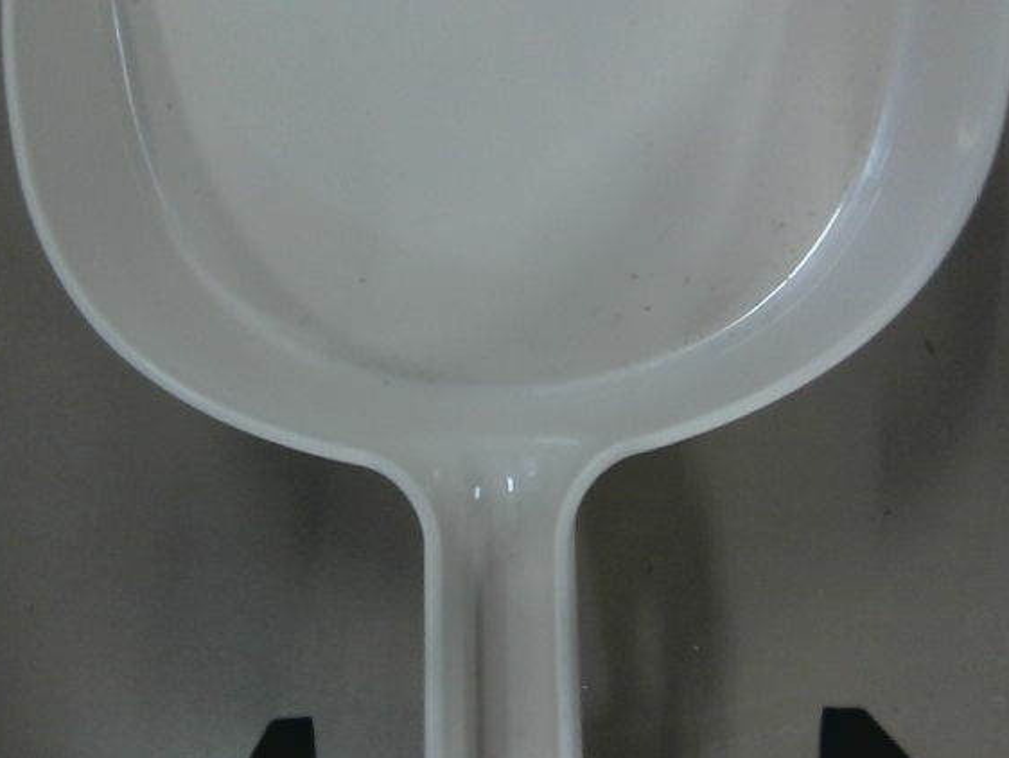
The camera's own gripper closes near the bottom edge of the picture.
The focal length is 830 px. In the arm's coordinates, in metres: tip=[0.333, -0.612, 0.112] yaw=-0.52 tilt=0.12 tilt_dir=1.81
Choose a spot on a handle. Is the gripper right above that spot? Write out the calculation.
Handle: at (508, 687)
Spot straight below the gripper: (563, 677)
Gap right in the image ≈ -0.013 m
Gap up in the image ≈ -0.003 m
Image right, in the arm's axes = (cos(yaw), sin(yaw)) = (cos(-0.52), sin(-0.52)) = (0.868, -0.497)
Image up, in the arm's axes = (-sin(yaw), cos(yaw)) = (0.497, 0.868)
Move = gap right × image right + gap up × image up = -0.013 × (0.868, -0.497) + (-0.003) × (0.497, 0.868) = (-0.013, 0.004) m
New position = tip + move = (0.333, -0.612) + (-0.013, 0.004) = (0.320, -0.608) m
Distance to move = √((-0.013)² + 0.004²) = 0.014 m
Lined up (within 0.02 m)? 0.014 < 0.02, so yes
